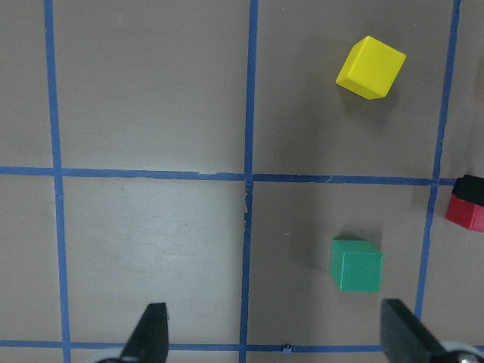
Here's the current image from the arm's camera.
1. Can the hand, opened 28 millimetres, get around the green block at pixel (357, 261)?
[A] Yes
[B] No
[B] No
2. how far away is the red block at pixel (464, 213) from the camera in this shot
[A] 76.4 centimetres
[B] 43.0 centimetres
[B] 43.0 centimetres
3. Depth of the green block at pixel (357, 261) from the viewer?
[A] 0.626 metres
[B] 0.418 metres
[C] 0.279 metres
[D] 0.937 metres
[B] 0.418 metres
